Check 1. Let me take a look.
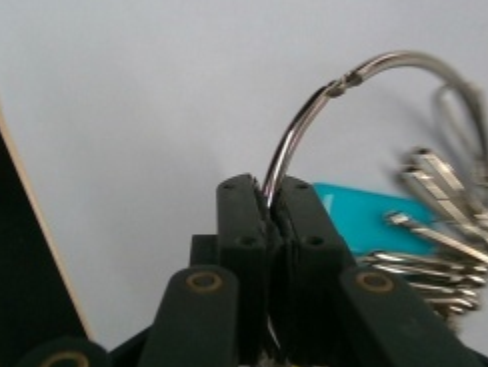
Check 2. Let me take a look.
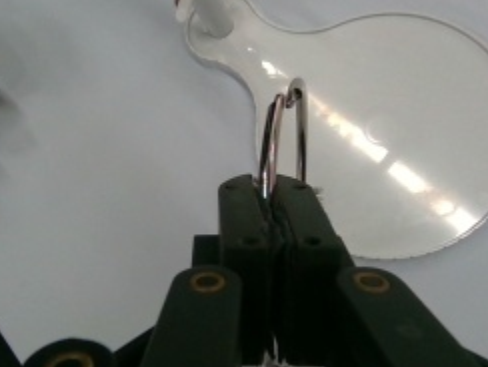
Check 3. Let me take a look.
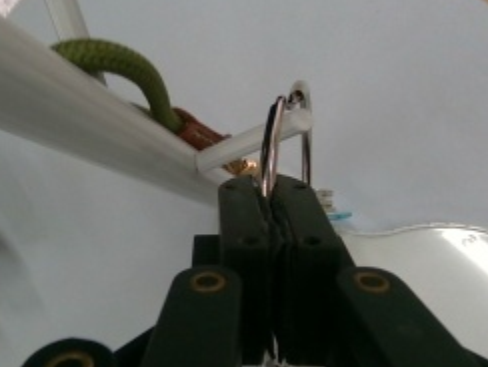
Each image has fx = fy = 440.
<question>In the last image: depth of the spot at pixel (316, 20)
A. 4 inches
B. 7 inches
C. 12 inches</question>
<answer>C</answer>
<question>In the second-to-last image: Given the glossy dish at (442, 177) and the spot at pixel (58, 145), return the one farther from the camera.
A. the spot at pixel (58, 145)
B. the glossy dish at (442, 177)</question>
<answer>A</answer>
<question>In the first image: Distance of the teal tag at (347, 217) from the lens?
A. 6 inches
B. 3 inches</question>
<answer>A</answer>
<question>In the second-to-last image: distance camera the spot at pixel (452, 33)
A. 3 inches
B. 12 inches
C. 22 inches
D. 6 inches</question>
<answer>B</answer>
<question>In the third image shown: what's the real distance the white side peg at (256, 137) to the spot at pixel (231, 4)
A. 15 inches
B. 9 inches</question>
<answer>B</answer>
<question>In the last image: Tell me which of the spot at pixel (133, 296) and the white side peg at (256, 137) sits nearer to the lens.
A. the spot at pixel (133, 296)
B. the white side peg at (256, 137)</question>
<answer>B</answer>
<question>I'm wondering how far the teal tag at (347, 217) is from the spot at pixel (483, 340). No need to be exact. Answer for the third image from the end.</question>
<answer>2 inches</answer>
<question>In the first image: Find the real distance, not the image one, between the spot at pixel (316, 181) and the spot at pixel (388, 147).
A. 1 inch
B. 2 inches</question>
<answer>A</answer>
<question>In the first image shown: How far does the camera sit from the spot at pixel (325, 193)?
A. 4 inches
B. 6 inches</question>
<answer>B</answer>
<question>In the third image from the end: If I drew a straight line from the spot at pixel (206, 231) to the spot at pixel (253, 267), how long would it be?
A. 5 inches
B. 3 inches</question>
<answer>B</answer>
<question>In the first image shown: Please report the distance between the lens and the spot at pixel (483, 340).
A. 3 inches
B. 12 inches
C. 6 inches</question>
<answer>C</answer>
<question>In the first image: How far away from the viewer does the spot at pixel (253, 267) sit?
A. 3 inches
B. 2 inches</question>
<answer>A</answer>
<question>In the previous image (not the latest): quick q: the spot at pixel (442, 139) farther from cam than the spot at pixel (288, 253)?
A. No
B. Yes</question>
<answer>B</answer>
